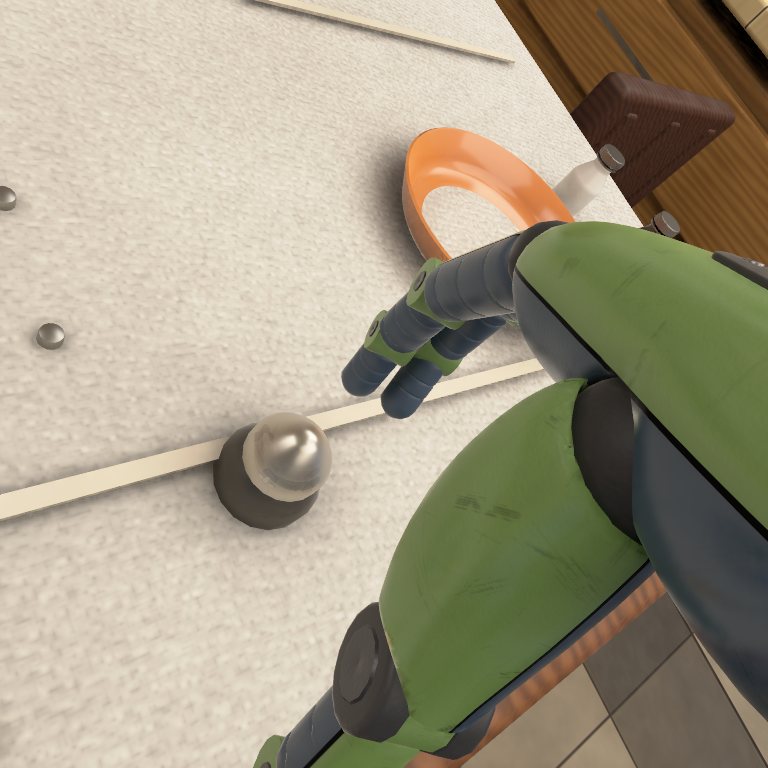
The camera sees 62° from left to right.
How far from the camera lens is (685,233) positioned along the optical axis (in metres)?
1.317

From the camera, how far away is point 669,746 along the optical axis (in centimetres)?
145.4

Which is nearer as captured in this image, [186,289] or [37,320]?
[37,320]

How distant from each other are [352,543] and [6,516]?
16.4 centimetres

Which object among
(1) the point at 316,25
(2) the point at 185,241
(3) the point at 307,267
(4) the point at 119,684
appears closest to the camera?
(4) the point at 119,684

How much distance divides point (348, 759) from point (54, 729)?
0.189 m

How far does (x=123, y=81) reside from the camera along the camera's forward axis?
0.417 m

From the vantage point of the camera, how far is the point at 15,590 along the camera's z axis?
254 millimetres

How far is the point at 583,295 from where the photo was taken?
0.309ft

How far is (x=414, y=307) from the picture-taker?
0.183m

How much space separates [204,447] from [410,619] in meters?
0.243

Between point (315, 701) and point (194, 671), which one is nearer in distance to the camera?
point (194, 671)

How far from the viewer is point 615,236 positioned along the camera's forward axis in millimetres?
103

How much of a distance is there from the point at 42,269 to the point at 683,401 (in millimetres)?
335

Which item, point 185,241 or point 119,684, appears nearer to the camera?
point 119,684

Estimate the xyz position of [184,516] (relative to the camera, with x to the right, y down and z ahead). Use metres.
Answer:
(-0.095, 0.063, 0.303)

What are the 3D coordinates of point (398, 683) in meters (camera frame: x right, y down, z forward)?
(0.002, 0.046, 0.097)

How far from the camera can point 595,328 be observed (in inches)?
3.47

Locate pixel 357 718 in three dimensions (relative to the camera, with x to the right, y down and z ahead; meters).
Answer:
(-0.004, 0.052, 0.099)

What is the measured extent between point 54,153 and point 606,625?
0.456 metres

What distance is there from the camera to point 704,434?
2.54 inches

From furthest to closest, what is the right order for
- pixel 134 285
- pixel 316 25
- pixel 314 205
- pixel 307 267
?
pixel 316 25
pixel 314 205
pixel 307 267
pixel 134 285

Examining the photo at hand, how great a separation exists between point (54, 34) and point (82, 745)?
0.406 m
